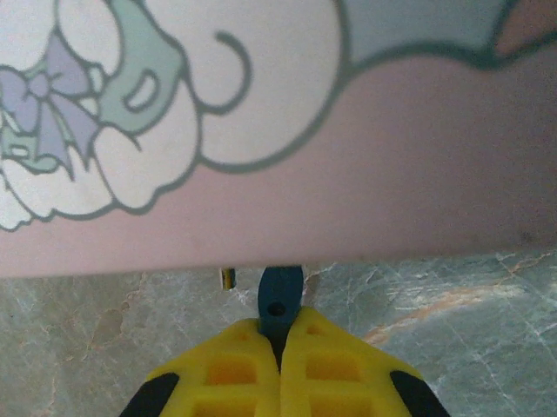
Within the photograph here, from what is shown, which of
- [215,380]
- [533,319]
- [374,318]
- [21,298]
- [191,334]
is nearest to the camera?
[215,380]

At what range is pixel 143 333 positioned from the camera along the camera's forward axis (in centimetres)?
19.3

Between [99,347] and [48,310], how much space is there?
0.06 meters

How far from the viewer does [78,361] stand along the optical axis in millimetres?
248

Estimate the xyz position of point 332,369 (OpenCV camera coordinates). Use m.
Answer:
(0.011, 0.035, 0.072)

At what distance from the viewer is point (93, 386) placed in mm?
249

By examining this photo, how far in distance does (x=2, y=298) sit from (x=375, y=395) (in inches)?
13.19

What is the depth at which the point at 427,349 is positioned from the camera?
113mm

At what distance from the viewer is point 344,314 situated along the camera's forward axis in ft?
0.41

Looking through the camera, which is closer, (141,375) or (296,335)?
(296,335)

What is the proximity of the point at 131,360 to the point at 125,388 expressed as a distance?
0.111 ft

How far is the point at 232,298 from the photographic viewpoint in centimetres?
14.9

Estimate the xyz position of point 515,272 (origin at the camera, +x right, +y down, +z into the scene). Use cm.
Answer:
(6.4, 1.8, 9.3)

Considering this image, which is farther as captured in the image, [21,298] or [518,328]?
[21,298]

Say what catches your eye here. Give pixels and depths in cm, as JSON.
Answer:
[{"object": "dark blue padlock", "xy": [280, 300], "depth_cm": 8.6}]

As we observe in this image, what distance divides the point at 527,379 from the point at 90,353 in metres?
0.25

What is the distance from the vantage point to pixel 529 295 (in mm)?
93

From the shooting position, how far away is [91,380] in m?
0.25
